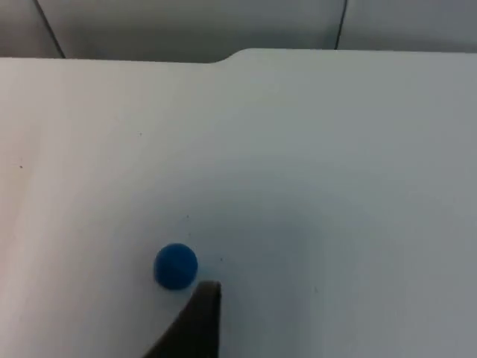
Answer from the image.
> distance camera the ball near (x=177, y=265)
42.3 cm
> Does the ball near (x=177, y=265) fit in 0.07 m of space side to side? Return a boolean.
true
